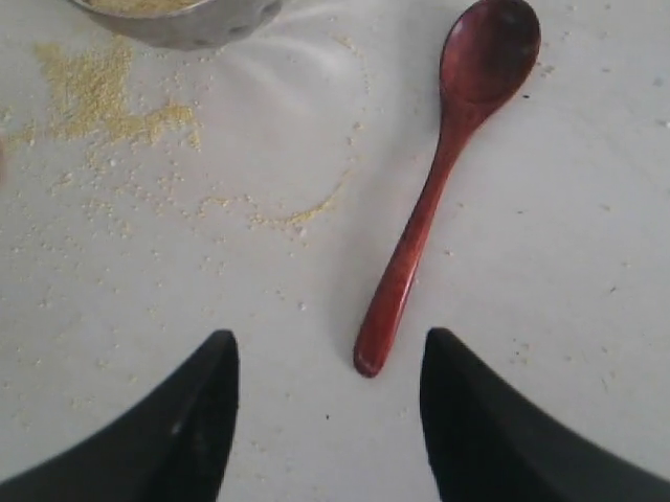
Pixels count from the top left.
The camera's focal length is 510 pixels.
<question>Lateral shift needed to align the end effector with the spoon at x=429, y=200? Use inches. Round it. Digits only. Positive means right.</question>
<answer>2</answer>
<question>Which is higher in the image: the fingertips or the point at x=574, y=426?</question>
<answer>the fingertips</answer>
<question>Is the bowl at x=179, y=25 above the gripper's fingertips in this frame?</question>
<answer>yes</answer>
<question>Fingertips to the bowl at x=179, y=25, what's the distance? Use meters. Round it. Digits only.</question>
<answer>0.16</answer>
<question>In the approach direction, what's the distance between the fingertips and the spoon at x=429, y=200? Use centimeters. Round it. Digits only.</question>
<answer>12</answer>
